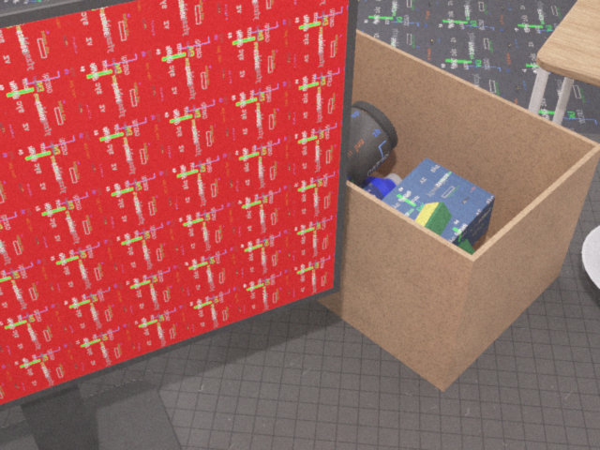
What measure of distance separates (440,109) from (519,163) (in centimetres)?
13.0

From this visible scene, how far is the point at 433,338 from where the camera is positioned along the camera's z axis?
2.896ft

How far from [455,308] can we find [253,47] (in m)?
0.381

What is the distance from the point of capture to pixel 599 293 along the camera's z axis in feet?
3.193

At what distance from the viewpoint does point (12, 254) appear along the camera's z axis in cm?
61.4

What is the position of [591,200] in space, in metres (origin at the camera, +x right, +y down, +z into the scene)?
(0.434, -0.037, 1.172)

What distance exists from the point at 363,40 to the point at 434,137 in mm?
166

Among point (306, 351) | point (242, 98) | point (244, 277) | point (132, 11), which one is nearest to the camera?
point (132, 11)

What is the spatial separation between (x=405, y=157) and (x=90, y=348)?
58.9 centimetres

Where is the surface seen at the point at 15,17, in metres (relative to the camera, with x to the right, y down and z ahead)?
(-0.180, -0.131, 0.497)

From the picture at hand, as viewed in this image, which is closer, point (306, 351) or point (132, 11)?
point (132, 11)

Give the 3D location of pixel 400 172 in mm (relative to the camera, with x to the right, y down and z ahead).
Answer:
(150, -79, 1172)

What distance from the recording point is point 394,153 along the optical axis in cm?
116.1

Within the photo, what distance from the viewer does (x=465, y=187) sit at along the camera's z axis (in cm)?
98.8

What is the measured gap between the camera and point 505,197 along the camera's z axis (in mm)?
1047

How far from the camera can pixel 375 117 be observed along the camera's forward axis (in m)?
1.031

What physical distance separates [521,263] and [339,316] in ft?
0.784

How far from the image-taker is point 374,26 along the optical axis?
297.2 cm

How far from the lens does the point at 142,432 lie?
0.868 m

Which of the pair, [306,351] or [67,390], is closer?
[67,390]

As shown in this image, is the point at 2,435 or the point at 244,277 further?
the point at 2,435

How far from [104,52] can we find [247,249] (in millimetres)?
253

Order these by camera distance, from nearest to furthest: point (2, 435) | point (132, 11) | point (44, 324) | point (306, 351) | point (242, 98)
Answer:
point (132, 11), point (242, 98), point (44, 324), point (2, 435), point (306, 351)
